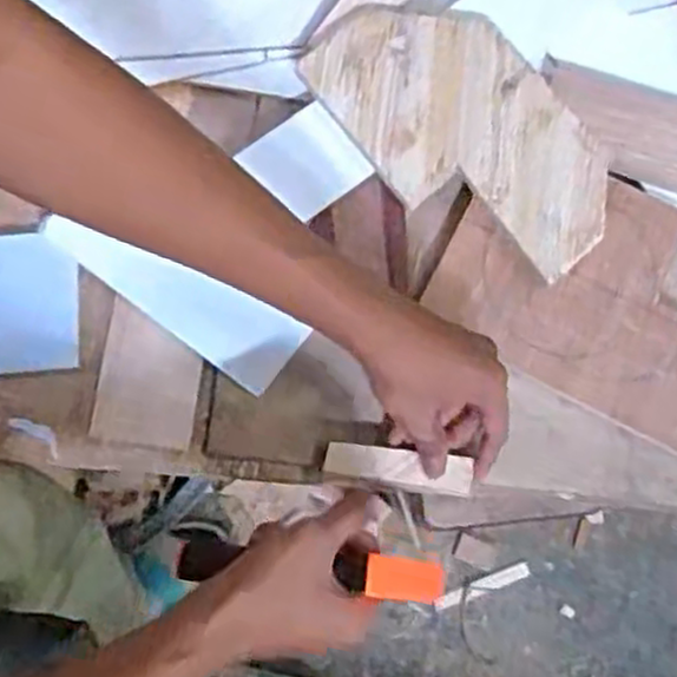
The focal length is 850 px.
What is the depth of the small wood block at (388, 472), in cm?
57.6
